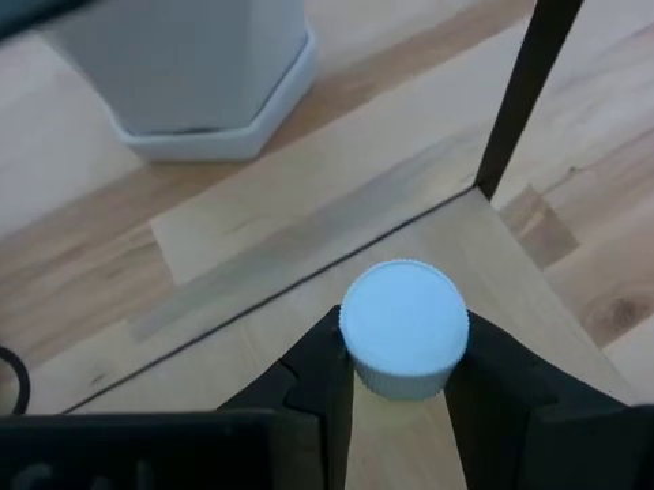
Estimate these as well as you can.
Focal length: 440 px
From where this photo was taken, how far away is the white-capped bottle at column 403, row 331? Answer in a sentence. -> I'd say 3.4 in.
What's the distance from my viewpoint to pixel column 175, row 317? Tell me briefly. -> Approximately 8.9 in.
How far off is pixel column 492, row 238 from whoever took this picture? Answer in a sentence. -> The depth is 6.8 in.
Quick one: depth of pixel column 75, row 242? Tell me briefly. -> 9.8 in, roughly.
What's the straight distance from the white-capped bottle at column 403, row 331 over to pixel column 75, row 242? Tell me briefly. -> About 8.8 in, straight-line.
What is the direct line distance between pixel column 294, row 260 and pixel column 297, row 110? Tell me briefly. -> Estimated: 3.6 in.
